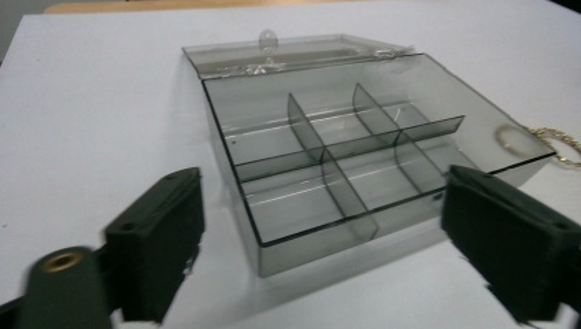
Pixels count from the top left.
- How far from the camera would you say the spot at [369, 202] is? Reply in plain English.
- The camera is separated from the spot at [369, 202] by 18.9 cm.
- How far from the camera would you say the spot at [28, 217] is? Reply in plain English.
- The camera is separated from the spot at [28, 217] by 16.2 cm.
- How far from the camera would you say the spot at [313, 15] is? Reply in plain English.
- The camera is separated from the spot at [313, 15] by 39.0 cm.
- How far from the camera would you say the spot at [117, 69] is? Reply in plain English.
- The camera is separated from the spot at [117, 69] by 26.5 cm.
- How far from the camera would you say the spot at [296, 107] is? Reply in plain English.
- The camera is separated from the spot at [296, 107] by 21.1 cm.
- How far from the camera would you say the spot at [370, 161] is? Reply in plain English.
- The camera is separated from the spot at [370, 161] by 21.2 cm.
